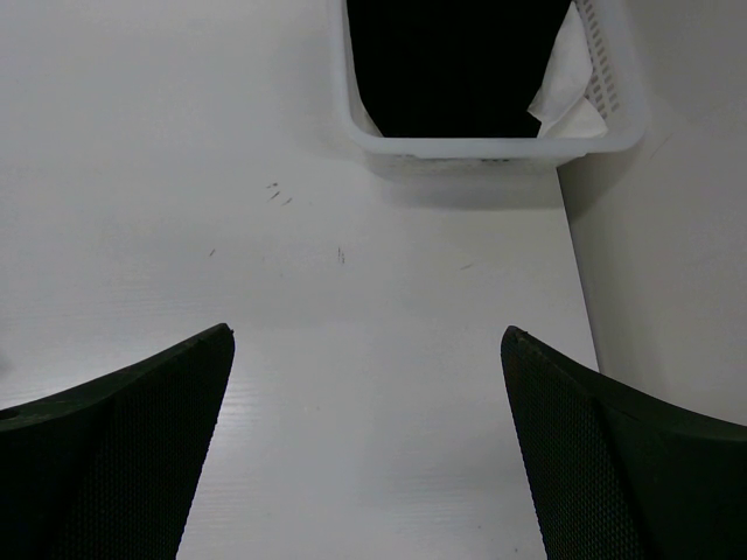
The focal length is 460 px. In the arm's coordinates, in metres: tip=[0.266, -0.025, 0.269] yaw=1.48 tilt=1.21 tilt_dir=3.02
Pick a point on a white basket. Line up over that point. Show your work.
White basket: pixel (615, 92)
Where the gripper would land: (353, 398)
Offset right in the image ≈ 0.236 m
Offset up in the image ≈ 0.272 m
Image right, in the arm's axes = (cos(yaw), sin(yaw)) = (cos(1.48), sin(1.48)) = (0.091, 0.996)
Image up, in the arm's axes = (-sin(yaw), cos(yaw)) = (-0.996, 0.091)
Move = offset right × image right + offset up × image up = 0.236 × (0.091, 0.996) + 0.272 × (-0.996, 0.091) = (-0.249, 0.260) m
Target = tip + move = (0.266, -0.025) + (-0.249, 0.260) = (0.017, 0.235) m
Length of the move = √((-0.249)² + 0.260²) = 0.360 m
Lined up to begin with (within 0.02 m)? 0.360 ≥ 0.02, so no
